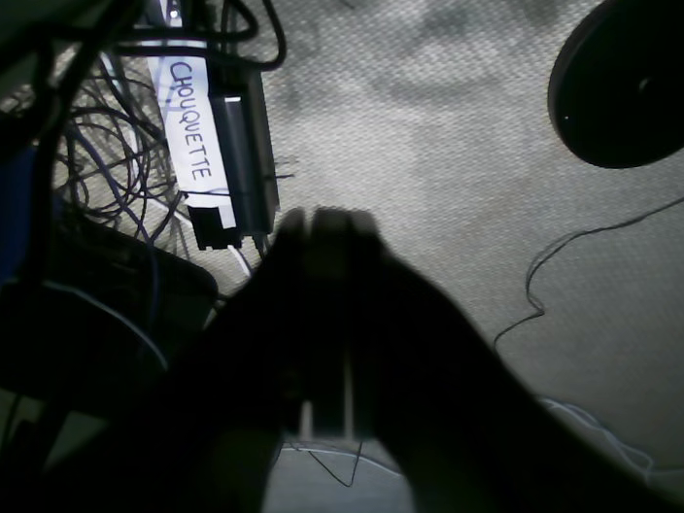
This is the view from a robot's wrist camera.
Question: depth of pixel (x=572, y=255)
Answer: 31.2 in or so.

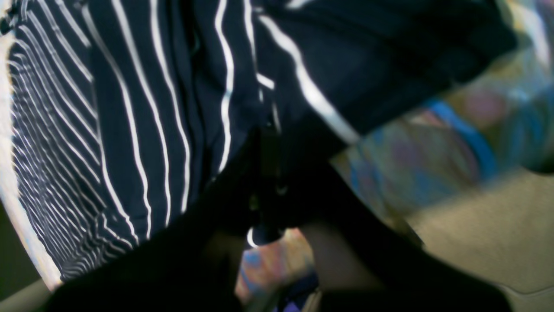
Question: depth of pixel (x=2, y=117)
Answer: 14.1 in or so.

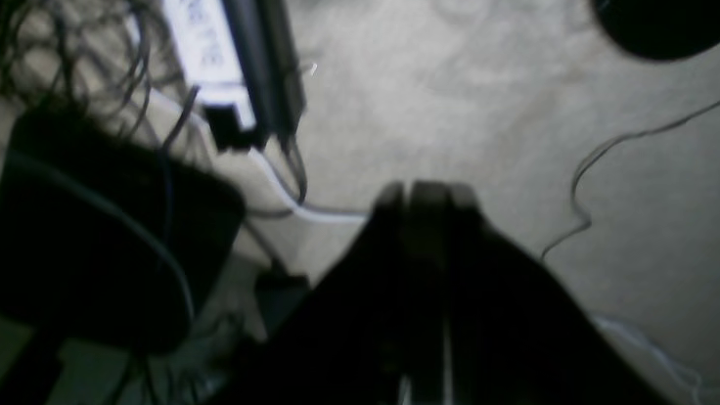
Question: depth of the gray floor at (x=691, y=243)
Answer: 31.7 in or so.

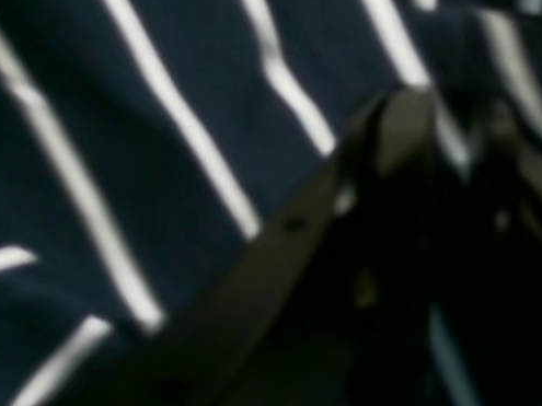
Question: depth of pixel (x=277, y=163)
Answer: 5.9 in or so.

